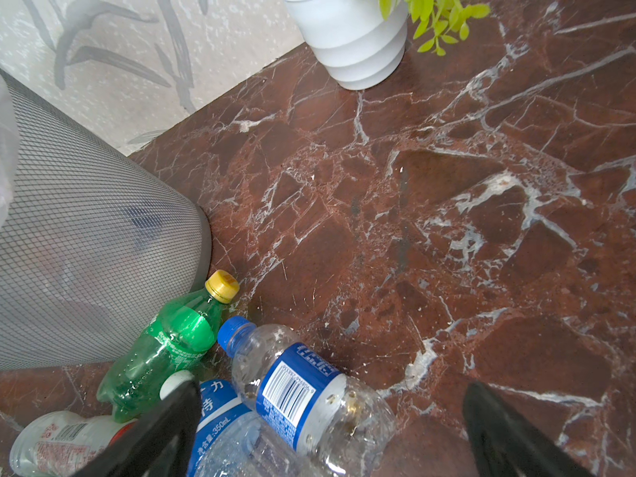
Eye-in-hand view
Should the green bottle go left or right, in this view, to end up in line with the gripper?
right
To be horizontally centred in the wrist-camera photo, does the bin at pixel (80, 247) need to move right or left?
right
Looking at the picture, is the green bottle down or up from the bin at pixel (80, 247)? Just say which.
down
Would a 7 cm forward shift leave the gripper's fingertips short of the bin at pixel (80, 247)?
yes
